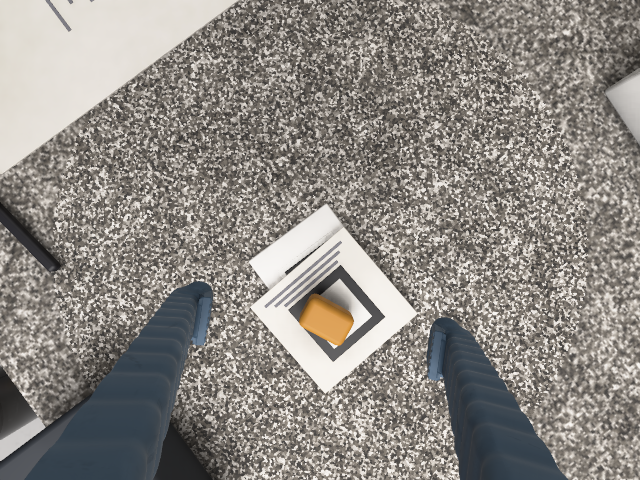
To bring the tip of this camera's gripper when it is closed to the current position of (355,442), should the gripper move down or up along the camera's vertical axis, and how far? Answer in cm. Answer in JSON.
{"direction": "down", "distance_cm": 19.1}

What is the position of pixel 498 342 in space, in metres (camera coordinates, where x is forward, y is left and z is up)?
(0.434, -0.237, -0.136)

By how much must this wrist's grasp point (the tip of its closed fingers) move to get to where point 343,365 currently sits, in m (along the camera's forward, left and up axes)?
(0.133, -0.031, -0.087)

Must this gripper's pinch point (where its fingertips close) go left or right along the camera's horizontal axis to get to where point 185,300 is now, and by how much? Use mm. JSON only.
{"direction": "left", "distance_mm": 98}

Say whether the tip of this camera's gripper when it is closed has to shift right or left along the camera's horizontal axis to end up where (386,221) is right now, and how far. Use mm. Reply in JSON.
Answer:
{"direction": "right", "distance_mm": 89}

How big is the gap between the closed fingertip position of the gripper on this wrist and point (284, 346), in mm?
151

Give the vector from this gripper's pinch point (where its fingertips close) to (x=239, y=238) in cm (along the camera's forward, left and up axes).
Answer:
(14.4, 10.7, 7.9)

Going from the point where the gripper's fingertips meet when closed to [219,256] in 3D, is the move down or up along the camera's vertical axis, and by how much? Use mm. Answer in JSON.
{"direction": "up", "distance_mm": 54}

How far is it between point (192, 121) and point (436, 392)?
487 mm

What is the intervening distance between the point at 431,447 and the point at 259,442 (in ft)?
0.745

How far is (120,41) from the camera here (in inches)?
17.27

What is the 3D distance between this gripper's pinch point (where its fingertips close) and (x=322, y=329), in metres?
0.093

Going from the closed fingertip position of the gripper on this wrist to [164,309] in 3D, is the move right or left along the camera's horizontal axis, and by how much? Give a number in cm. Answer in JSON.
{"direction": "left", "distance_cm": 9.7}

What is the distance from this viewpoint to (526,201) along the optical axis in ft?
1.435

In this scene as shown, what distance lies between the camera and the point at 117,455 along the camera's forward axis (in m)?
0.074

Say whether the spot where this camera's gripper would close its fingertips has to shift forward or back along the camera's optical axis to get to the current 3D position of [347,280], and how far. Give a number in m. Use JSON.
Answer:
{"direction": "forward", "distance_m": 0.130}

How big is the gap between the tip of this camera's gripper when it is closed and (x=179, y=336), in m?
0.150

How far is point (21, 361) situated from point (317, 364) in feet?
1.289

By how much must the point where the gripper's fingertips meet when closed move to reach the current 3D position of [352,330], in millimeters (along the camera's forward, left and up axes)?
(130, -43, -41)

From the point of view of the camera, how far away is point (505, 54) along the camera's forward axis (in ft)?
1.447
